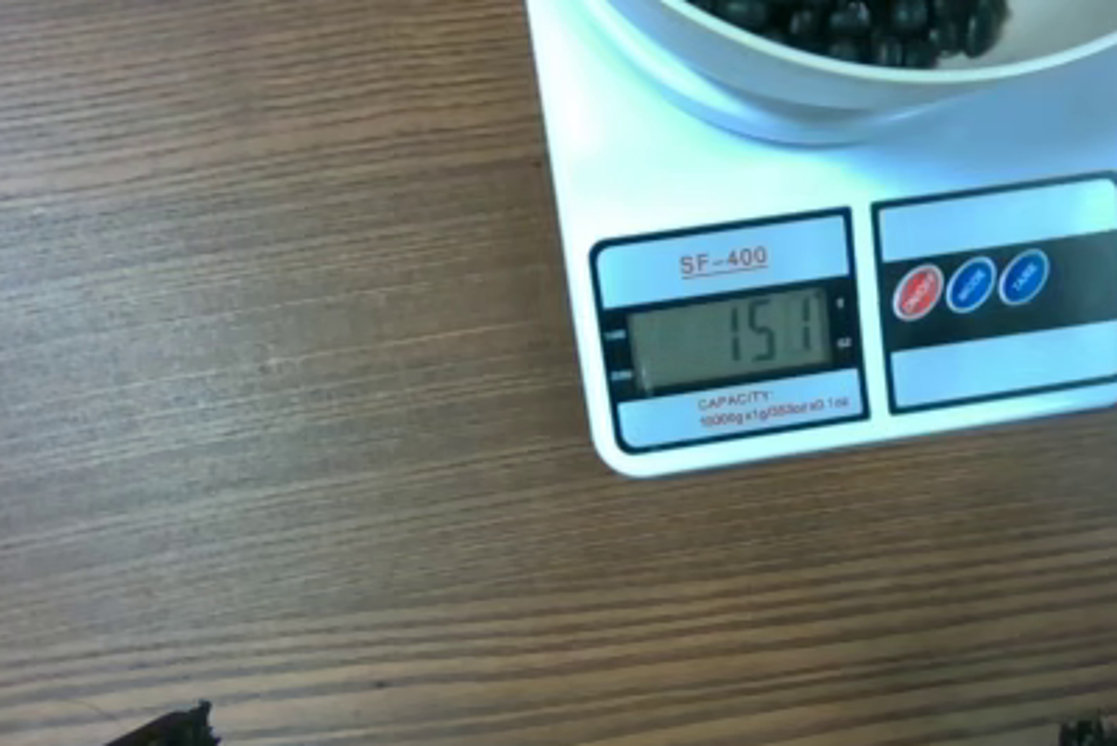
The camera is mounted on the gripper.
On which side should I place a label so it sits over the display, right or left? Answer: right
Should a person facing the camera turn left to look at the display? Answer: yes
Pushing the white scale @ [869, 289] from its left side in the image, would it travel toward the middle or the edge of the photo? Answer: the edge
